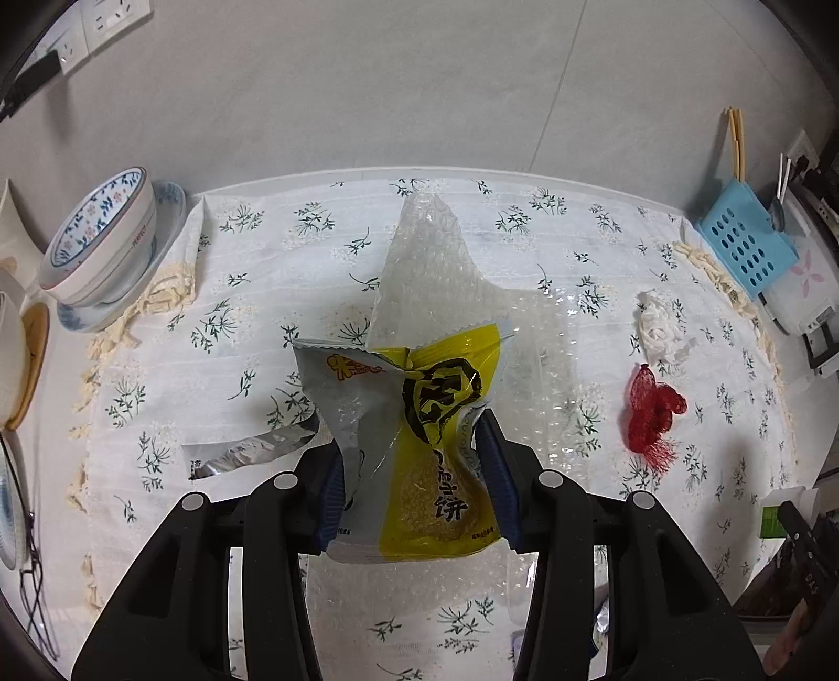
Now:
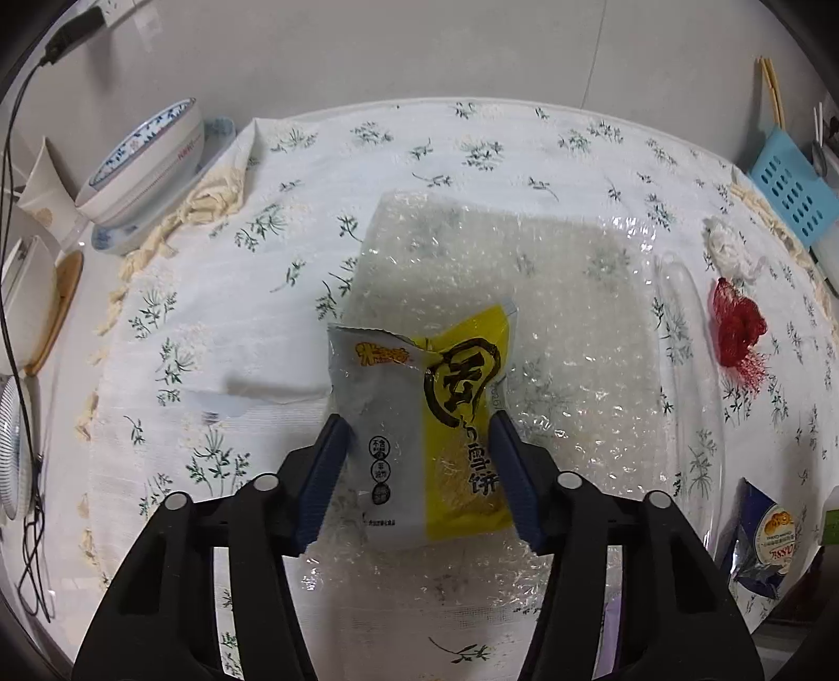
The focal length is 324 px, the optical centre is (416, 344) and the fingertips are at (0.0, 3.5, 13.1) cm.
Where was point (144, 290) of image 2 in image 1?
[115, 380]
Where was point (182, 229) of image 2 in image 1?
[142, 317]
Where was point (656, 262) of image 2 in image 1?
[577, 357]
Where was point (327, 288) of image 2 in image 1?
[275, 403]
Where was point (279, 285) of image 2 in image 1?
[235, 393]
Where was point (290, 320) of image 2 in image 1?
[248, 431]
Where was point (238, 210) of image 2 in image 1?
[192, 302]
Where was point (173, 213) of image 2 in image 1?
[132, 304]
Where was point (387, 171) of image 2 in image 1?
[326, 269]
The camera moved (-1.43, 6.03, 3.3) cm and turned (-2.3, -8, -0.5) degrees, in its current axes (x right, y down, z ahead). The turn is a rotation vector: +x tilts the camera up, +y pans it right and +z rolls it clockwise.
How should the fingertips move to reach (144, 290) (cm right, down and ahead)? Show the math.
In image 1: (115, 380)
Lens distortion: too large to triangulate
Estimated depth ~ 18.3 cm
Right of the camera ~ -21.2 cm
Down from the camera ~ -4.2 cm
Offset = (right, down, depth) - fingertips = (-21.2, -4.2, 18.3) - (0.0, 3.5, 13.1) = (-21.2, -7.7, 5.2) cm
Between the fingers? no
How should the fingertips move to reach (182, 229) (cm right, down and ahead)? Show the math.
In image 1: (142, 317)
Lens distortion: too large to triangulate
Estimated depth ~ 20.4 cm
Right of the camera ~ -19.5 cm
Down from the camera ~ -9.6 cm
Offset = (right, down, depth) - fingertips = (-19.5, -9.6, 20.4) - (0.0, 3.5, 13.1) = (-19.5, -13.1, 7.3) cm
Between the fingers? no
